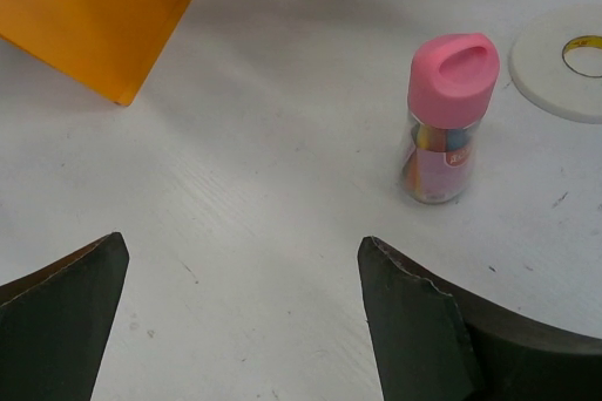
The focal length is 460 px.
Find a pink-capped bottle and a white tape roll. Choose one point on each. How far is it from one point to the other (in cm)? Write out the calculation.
Pink-capped bottle: at (457, 66), depth ≈ 22.1 cm
White tape roll: at (561, 90), depth ≈ 33.4 cm
Gap in the image plane ≈ 12.6 cm
Depth gap = 33.4 - 22.1 = 11.3 cm
Total distance = √(gap in the image plane² + depth gap²) = √(12.6² + 11.3²) = 16.9 cm
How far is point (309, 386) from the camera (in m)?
0.286
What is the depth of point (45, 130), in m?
0.449
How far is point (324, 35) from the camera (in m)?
0.424
